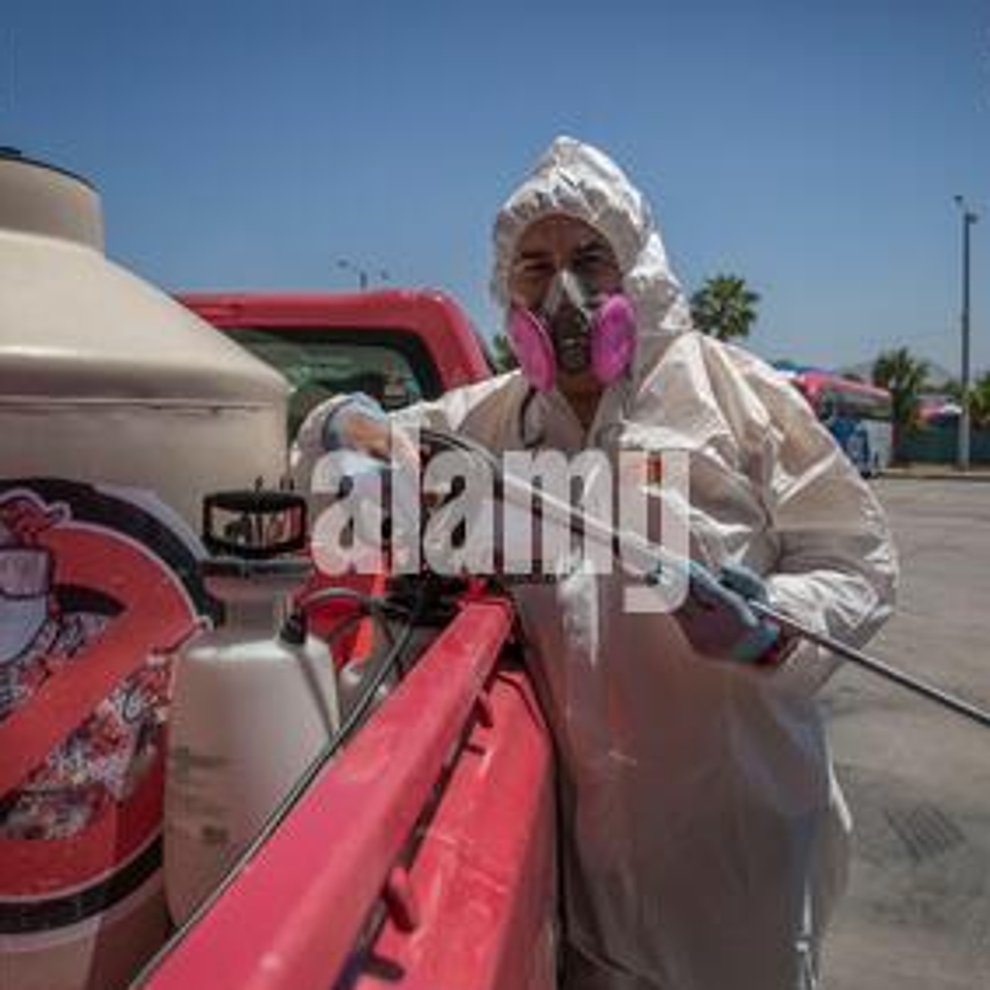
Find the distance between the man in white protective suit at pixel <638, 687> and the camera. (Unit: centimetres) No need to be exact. 198 cm
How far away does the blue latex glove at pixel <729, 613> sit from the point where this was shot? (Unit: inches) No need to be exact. 70 in
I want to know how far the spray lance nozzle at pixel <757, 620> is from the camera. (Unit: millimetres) 1786 mm
